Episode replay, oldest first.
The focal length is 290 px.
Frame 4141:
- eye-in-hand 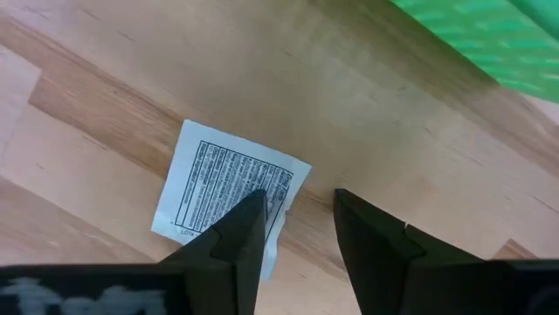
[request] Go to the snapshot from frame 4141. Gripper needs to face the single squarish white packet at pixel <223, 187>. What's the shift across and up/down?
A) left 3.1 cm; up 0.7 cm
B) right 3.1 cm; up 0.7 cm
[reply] A
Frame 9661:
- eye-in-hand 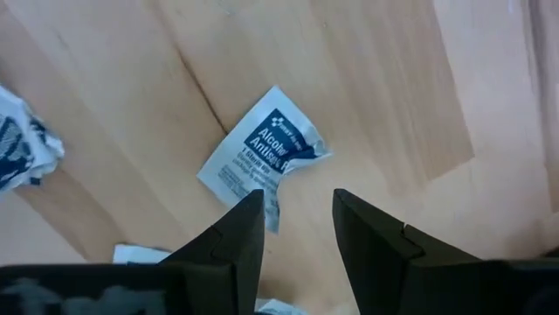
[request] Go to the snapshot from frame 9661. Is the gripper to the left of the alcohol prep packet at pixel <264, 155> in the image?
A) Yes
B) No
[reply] B
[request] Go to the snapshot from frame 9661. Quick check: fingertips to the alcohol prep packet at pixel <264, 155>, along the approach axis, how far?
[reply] 1.3 cm
